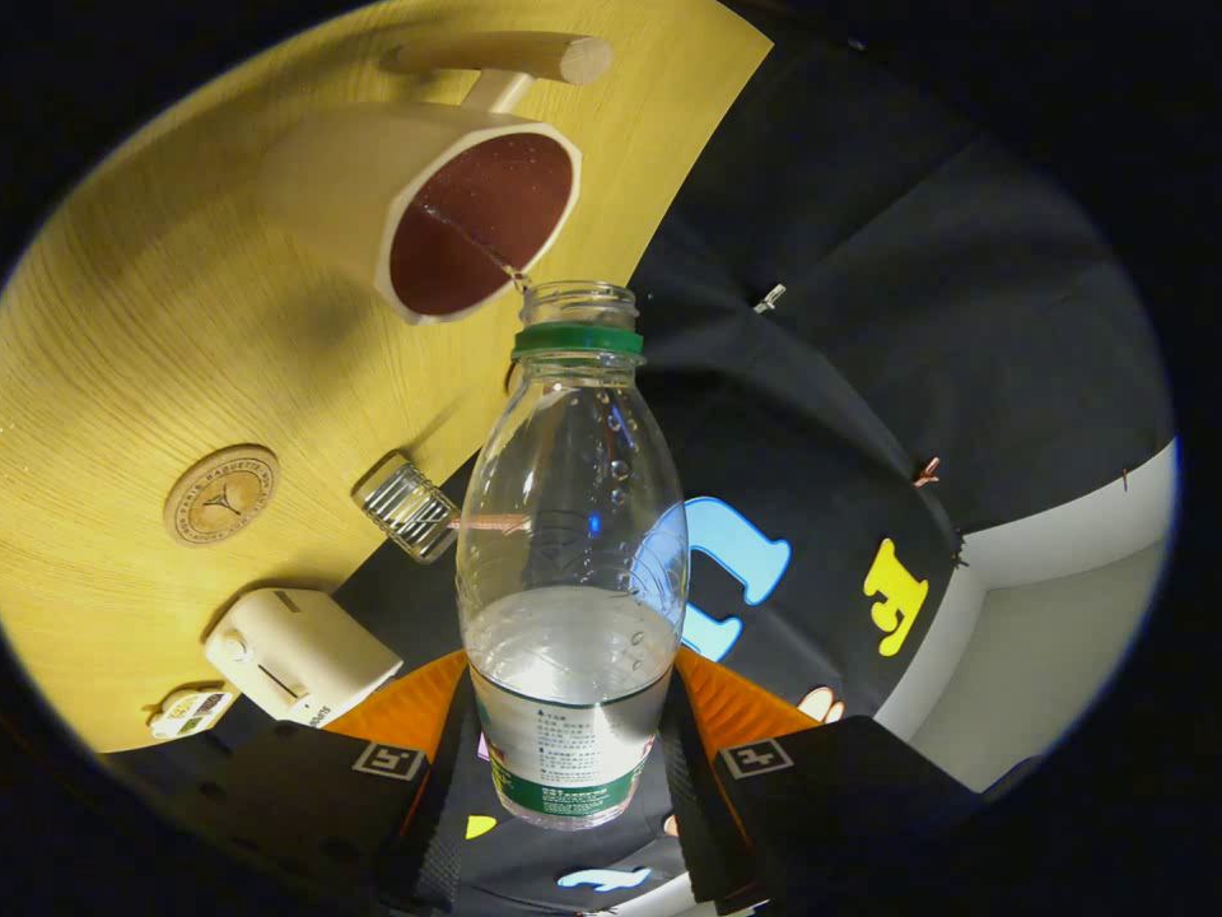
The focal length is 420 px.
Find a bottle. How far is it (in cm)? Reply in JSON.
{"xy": [570, 552], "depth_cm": 9.2}
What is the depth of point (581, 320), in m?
0.10
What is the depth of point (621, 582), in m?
0.09
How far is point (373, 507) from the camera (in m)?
0.37
